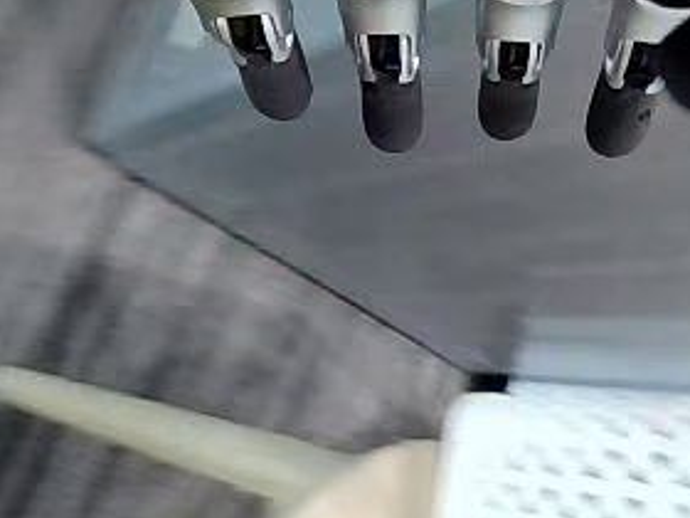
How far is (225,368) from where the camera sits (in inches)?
27.73

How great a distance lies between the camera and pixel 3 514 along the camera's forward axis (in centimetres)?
60.0

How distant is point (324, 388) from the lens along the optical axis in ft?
2.522

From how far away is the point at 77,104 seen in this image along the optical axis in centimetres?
62.4

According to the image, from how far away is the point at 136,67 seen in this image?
622 millimetres

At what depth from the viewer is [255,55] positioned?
162 millimetres

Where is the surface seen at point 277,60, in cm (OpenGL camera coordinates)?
(-1.4, 4.2, -16.5)

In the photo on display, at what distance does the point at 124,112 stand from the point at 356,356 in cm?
32.3

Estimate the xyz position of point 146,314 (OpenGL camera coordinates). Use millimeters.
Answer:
(-151, -43, -660)

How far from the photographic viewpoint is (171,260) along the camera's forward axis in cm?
67.3

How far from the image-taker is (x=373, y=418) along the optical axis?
0.805 metres

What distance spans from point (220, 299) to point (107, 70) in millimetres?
208

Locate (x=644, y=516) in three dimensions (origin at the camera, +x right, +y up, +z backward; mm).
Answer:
(79, -69, -190)

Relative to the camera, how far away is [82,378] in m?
0.628
